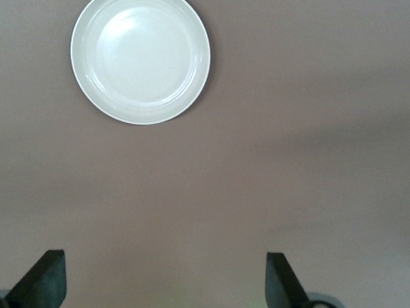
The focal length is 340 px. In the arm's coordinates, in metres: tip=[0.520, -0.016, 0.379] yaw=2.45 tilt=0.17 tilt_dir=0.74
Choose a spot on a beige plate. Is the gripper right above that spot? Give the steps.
Beige plate: at (141, 52)
Where the gripper would land: (187, 106)
Error right in the picture ≈ -0.067 m
Error up in the picture ≈ 0.078 m
Picture right, in the arm's axes = (cos(yaw), sin(yaw)) = (cos(2.45), sin(2.45)) = (-0.770, 0.638)
Picture up, in the arm's axes = (-sin(yaw), cos(yaw)) = (-0.638, -0.770)
Move = error right × picture right + error up × picture up = -0.067 × (-0.770, 0.638) + 0.078 × (-0.638, -0.770) = (0.002, -0.103) m
Goal = tip + move = (0.520, -0.016) + (0.002, -0.103) = (0.522, -0.119) m
Distance to move = √(0.002² + (-0.103)²) = 0.103 m
Lined up (within 0.02 m)? 0.103 ≥ 0.02, so no
